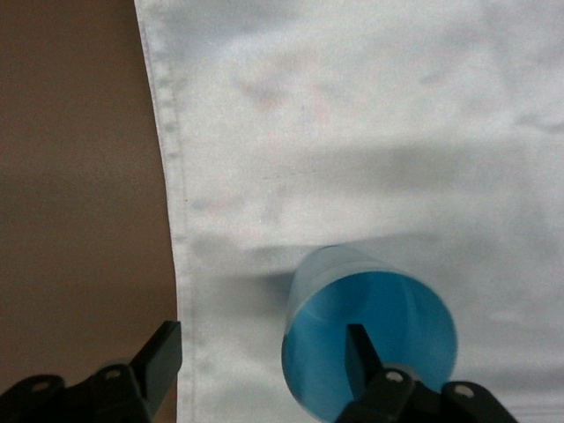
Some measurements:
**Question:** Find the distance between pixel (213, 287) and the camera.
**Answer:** That's 22.3 cm.

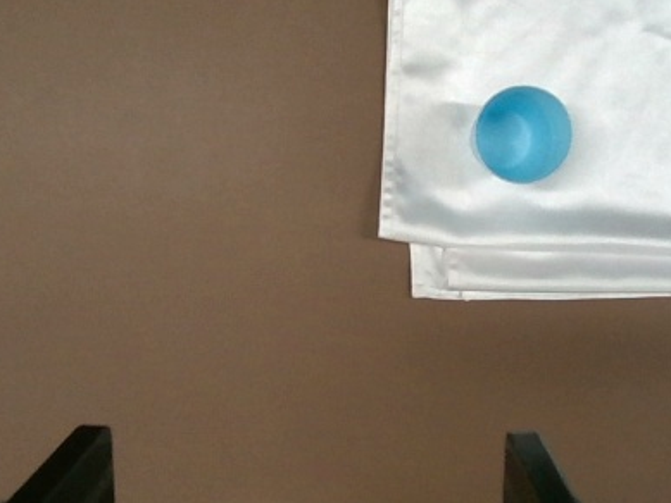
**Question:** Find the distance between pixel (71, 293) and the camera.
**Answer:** That's 62.1 cm.

